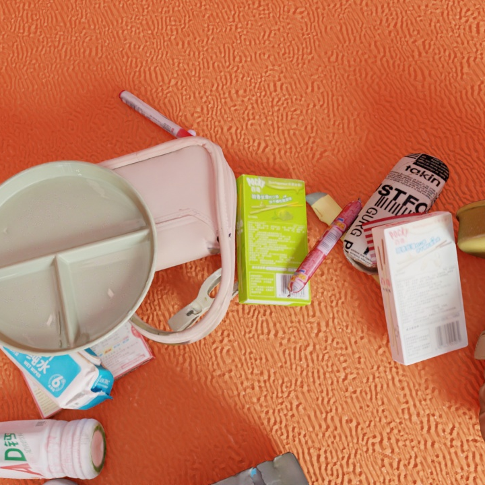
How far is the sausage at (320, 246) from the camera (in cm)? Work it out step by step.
Opposite edges: (359, 199), (290, 291)
Actual size ≈ 13.7 cm
Size in the image = sqrt((359 - 290)^2 + (291 - 199)^2) = 115 px
Focal length ≈ 620 px
Depth = focal length * actual size / size in the image = 620 * 13.7 / 115 = 73.9 cm
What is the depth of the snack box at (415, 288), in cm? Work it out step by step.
Opposite edges: (406, 217), (429, 359)
Actual size ≈ 15.9 cm
Size in the image = sqrt((429 - 406)^2 + (359 - 217)^2) = 144 px
Depth = focal length * actual size / size in the image = 620 * 15.9 / 144 = 68.5 cm
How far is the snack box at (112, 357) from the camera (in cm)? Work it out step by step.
Opposite edges: (32, 396), (147, 342)
Actual size ≈ 15.8 cm
Size in the image = sqrt((147 - 32)^2 + (396 - 342)^2) = 127 px
Depth = focal length * actual size / size in the image = 620 * 15.8 / 127 = 77.1 cm
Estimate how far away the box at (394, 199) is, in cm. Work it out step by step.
Opposite edges: (435, 157), (352, 265)
Actual size ≈ 16.3 cm
Size in the image = sqrt((435 - 352)^2 + (265 - 157)^2) = 136 px
Depth = focal length * actual size / size in the image = 620 * 16.3 / 136 = 74.3 cm
